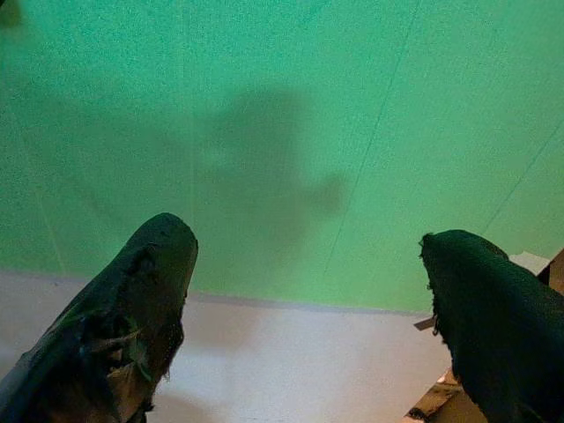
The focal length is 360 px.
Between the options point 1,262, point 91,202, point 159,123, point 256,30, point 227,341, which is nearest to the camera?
point 256,30

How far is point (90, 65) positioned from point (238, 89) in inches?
3.53

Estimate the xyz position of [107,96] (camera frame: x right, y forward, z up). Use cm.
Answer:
(-11.1, 22.7, 7.1)

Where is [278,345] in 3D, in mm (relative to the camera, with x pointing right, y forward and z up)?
(-4, 422, -164)

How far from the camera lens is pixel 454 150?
24.9 centimetres

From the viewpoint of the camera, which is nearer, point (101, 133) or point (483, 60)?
point (483, 60)

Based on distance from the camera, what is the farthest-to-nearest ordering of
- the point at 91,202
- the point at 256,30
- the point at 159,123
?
the point at 91,202 > the point at 159,123 > the point at 256,30

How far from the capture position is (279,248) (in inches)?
12.28

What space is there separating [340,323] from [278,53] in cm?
29.2

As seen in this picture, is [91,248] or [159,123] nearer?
[159,123]

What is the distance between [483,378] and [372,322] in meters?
0.335

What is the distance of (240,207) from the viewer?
0.929ft

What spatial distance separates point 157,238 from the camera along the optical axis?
84 millimetres

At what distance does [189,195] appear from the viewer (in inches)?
10.86

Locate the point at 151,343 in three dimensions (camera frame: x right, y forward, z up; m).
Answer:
(-0.026, 0.071, -0.027)

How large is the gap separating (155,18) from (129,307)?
7.27 inches

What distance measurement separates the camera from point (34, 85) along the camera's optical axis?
22.3 cm

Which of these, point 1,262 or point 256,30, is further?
point 1,262

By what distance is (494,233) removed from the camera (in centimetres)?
30.1

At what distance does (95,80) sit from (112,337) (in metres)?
0.207

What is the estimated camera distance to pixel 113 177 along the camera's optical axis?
26.6cm

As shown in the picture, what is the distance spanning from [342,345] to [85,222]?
30.6cm

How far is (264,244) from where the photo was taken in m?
0.310
